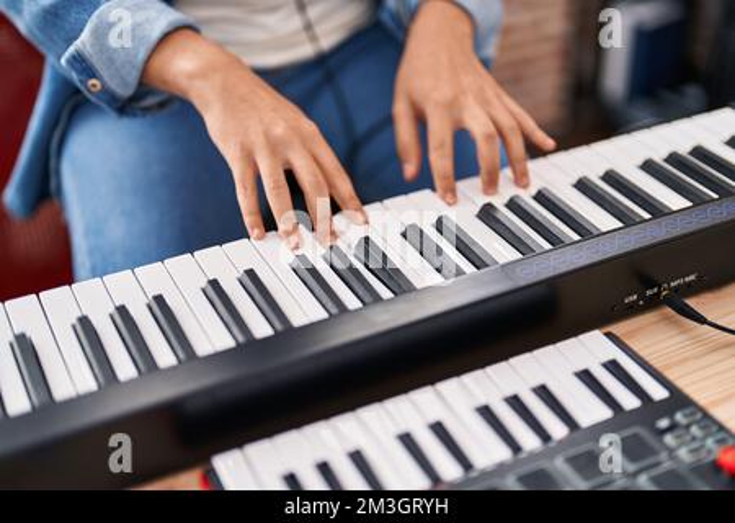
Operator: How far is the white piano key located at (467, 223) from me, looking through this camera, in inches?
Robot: 49.2 in
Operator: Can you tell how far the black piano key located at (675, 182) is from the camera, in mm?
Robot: 1287 mm
